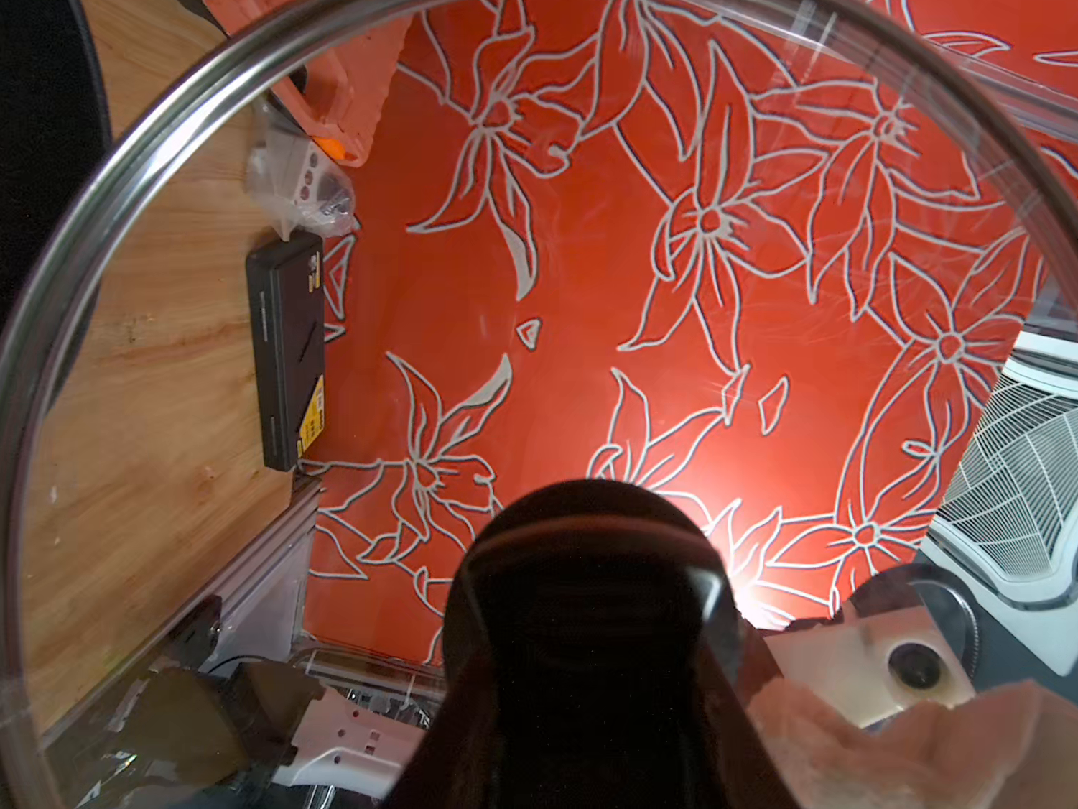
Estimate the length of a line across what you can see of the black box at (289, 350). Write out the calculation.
Actual size ≈ 7.8 cm
Opposite edges: (254, 351), (323, 350)
Apparent size = √((323 − 254)² + (351 − 350)²) = 69 px
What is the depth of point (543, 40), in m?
0.595
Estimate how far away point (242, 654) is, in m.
0.608
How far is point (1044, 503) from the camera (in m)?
1.644
